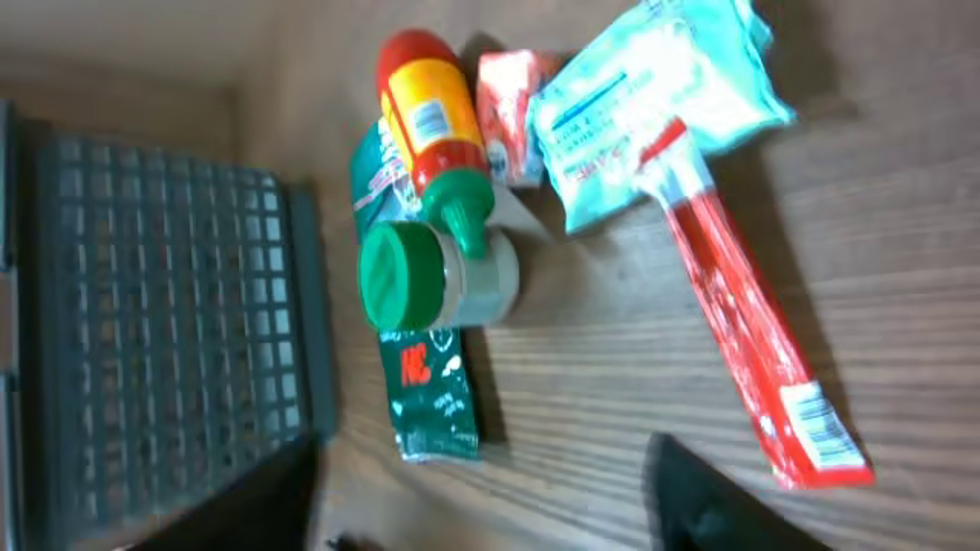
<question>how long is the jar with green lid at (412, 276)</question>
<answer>9.9 cm</answer>
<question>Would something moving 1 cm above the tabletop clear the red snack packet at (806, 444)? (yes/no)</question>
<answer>No</answer>
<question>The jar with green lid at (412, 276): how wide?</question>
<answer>5.5 cm</answer>
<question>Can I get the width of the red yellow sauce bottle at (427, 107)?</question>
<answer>4.7 cm</answer>
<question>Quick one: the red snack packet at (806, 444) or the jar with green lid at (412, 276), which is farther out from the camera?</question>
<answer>The jar with green lid</answer>
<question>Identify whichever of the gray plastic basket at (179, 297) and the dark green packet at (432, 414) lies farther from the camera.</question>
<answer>The gray plastic basket</answer>
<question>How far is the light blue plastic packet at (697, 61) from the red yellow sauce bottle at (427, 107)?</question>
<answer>15.5 cm</answer>
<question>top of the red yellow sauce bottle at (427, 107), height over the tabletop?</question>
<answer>7.0 cm</answer>
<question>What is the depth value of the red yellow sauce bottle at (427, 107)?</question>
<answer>29.3 cm</answer>
